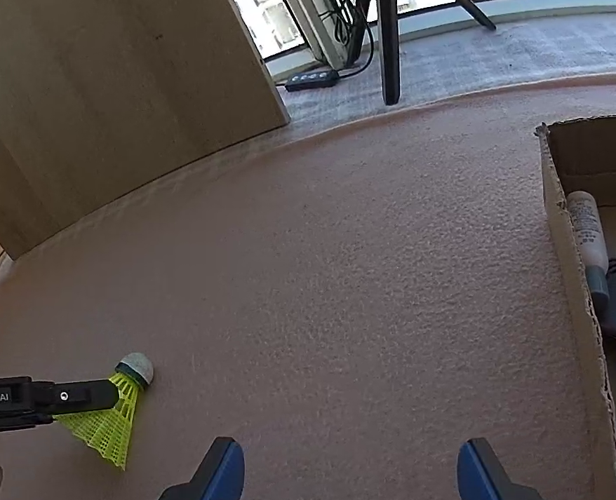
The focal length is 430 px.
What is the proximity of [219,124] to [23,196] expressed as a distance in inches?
13.59

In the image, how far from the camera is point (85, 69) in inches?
16.77

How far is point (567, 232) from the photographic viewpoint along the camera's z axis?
0.154 meters

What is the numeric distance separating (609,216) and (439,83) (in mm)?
234

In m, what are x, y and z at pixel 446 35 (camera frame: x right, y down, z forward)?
(0.158, -0.270, 0.466)

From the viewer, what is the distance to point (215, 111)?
0.450 m

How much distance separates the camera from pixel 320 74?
1.572 feet

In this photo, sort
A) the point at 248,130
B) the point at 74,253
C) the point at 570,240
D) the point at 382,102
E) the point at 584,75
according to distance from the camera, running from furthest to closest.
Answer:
the point at 74,253 > the point at 248,130 > the point at 382,102 > the point at 584,75 > the point at 570,240

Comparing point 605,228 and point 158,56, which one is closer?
point 605,228

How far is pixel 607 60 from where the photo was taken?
32.6 centimetres

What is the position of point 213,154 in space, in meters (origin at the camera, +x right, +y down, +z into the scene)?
(-0.107, -0.111, 0.480)

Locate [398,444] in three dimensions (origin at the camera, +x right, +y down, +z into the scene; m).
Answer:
(0.043, 0.092, 0.188)

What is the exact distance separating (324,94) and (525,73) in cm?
21.5

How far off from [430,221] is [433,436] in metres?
0.140

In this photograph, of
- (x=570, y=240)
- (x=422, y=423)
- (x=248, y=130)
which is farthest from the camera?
(x=248, y=130)

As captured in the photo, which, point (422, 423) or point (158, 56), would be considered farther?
point (158, 56)

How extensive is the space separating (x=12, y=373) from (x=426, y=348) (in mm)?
463

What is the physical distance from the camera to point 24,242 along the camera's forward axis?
1.997 feet

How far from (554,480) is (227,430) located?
180 millimetres

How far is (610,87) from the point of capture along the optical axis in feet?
0.957

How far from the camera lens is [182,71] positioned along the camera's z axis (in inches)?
16.69

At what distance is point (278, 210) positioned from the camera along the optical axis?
1.145 feet
